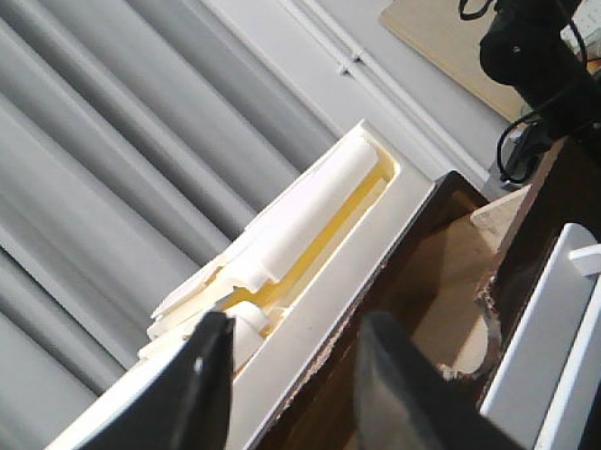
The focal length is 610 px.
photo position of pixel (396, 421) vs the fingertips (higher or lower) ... lower
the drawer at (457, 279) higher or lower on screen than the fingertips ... higher
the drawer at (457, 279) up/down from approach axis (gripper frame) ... down by 162 mm
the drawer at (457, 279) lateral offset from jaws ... right by 129 mm
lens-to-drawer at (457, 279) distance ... 466 mm
